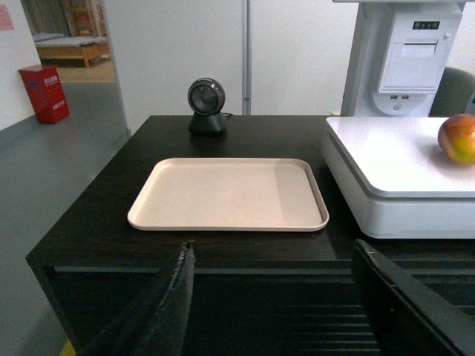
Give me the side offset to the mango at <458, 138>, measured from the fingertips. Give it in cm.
right by 28.2

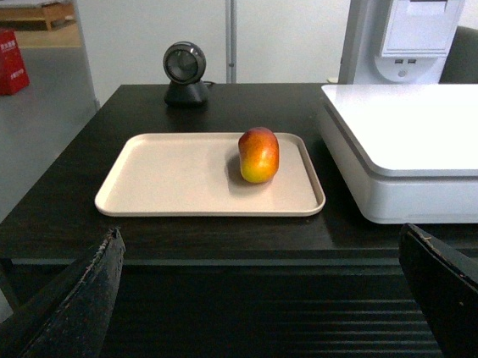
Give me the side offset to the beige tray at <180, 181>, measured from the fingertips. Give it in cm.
left by 8.0

